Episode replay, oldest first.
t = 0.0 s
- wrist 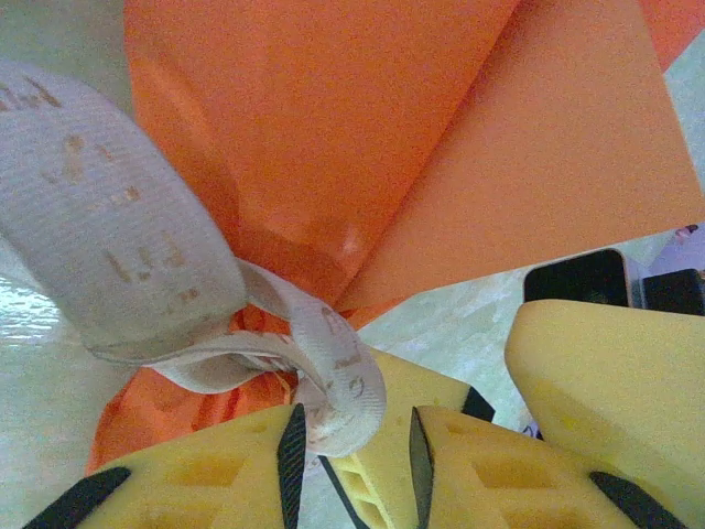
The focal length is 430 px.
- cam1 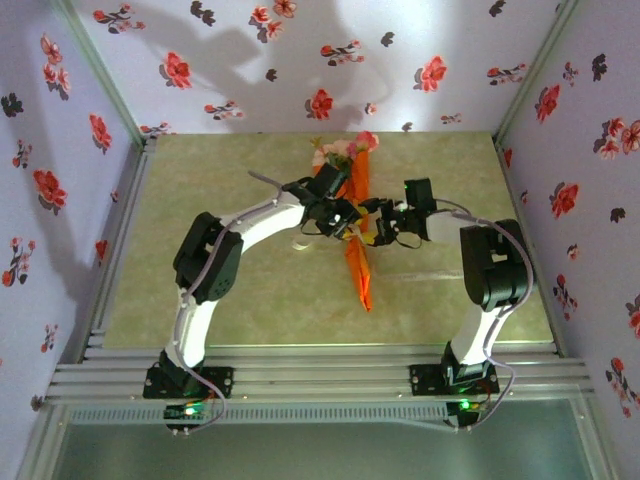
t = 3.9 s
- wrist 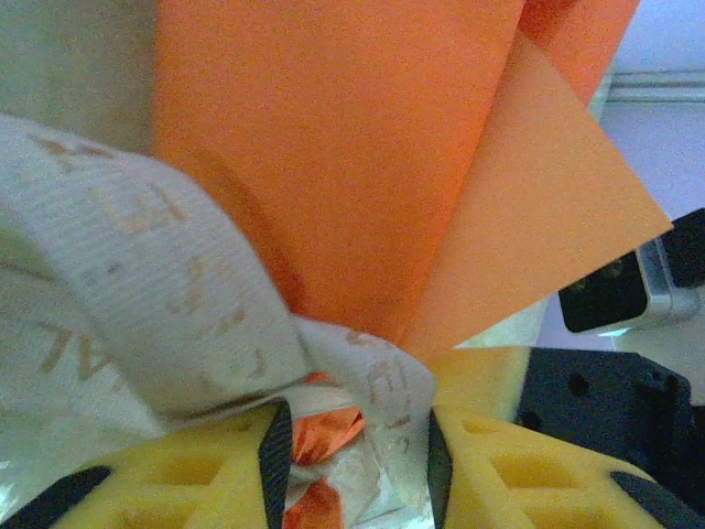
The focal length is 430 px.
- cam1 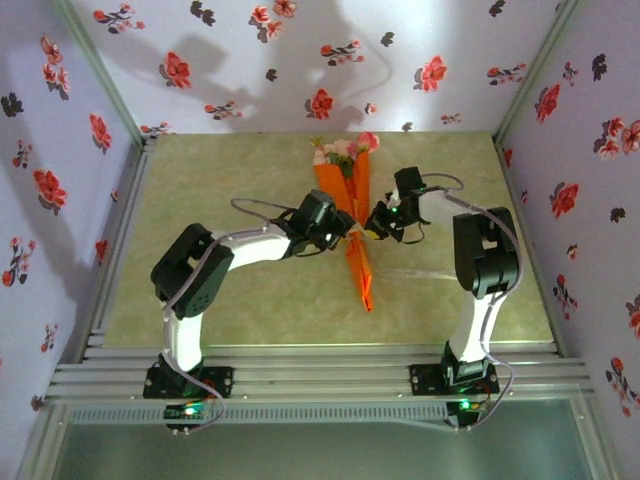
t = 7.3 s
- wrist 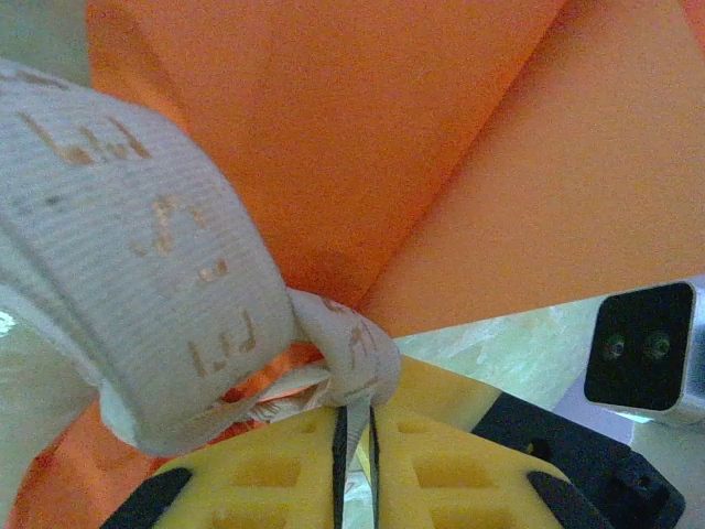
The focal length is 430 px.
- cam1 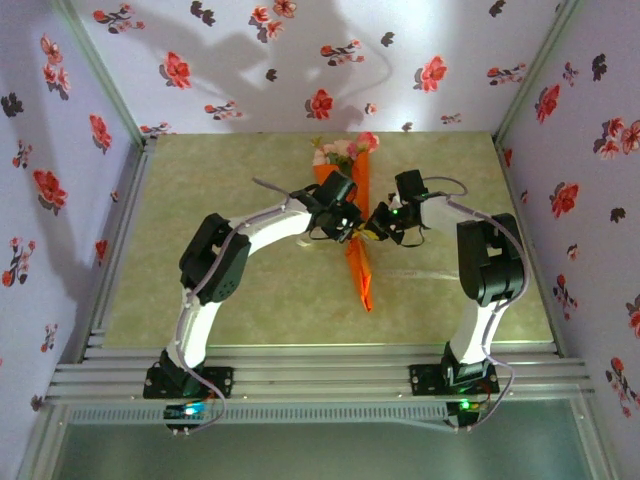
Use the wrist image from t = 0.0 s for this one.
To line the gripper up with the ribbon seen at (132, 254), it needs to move 3.2 cm left.
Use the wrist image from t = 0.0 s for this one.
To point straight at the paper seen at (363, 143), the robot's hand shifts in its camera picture up.
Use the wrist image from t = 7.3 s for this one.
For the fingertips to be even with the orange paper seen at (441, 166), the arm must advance 0.6 cm.
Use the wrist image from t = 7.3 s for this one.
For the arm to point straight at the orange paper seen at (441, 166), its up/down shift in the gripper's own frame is 5.1 cm up.
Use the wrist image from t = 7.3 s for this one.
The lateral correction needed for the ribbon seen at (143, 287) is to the left.
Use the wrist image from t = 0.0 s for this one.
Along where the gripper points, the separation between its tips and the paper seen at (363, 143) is 1.5 cm.
